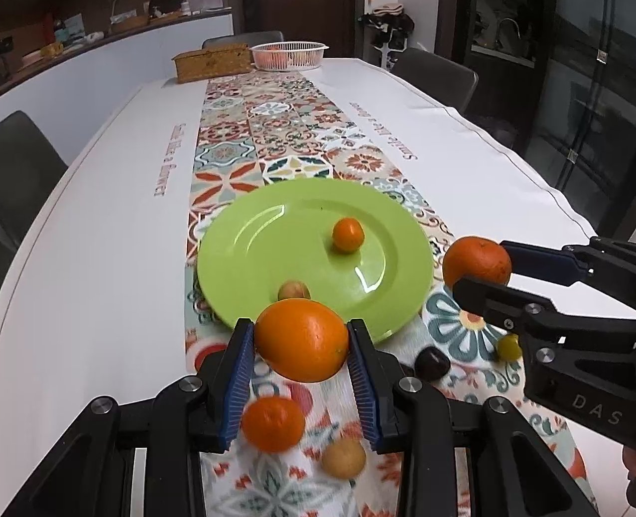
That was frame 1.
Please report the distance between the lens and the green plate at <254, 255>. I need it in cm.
29.2

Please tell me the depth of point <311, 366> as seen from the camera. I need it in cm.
10.4

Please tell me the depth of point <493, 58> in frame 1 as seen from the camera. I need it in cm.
160.5

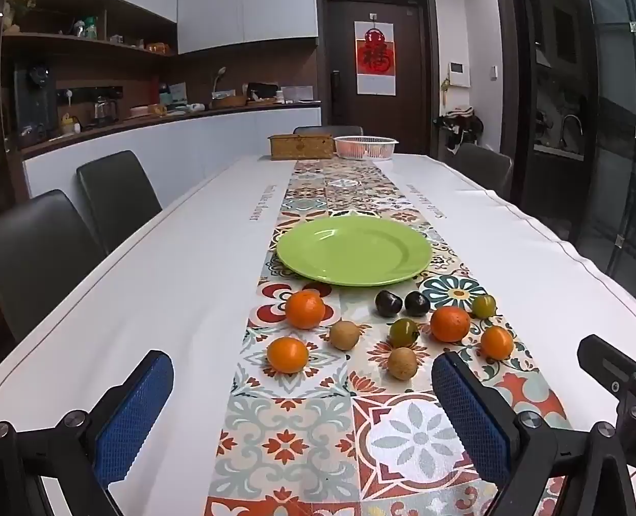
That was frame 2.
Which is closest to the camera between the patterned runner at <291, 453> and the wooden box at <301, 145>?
patterned runner

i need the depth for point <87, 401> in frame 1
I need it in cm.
18.1

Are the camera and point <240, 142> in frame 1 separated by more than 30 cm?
Yes.

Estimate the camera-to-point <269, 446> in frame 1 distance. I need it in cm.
16.0

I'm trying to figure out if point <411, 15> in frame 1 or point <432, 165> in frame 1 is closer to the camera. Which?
point <432, 165> in frame 1

